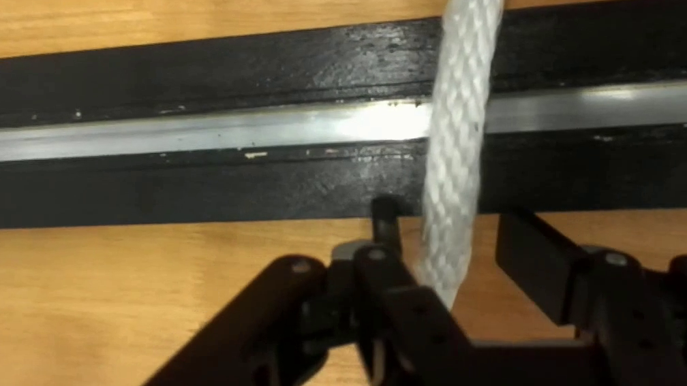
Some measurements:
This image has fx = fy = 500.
At what distance from the camera does the spot at pixel column 647, row 264 appear? Answer in cm. Reply in plain English. Somewhere near 21 cm.
Find the distance between the spot at pixel column 287, row 259 and the camera. Answer in cm. Reply in plain English. Roughly 12 cm from the viewpoint.
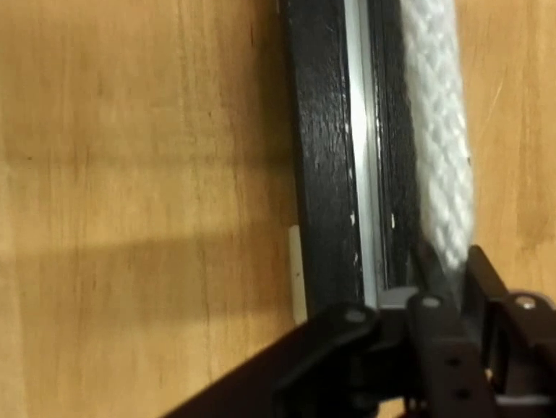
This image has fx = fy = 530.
At what distance from the camera does the groove at column 363, row 127 appear? Answer in cm. Reply in plain English. Somewhere near 25 cm.
Find the distance between the spot at pixel column 254, row 349 and the camera. Answer in cm. Reply in plain English. Roughly 31 cm from the viewpoint.
